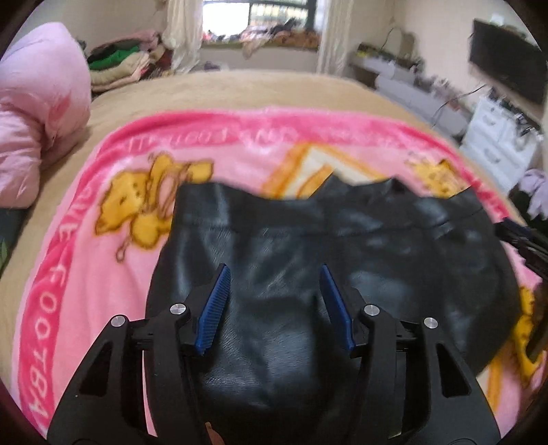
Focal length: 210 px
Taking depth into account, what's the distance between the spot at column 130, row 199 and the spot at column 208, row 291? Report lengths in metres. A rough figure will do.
about 0.25 m

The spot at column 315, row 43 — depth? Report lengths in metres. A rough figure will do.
about 1.91 m

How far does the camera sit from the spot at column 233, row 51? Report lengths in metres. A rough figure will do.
about 1.90 m

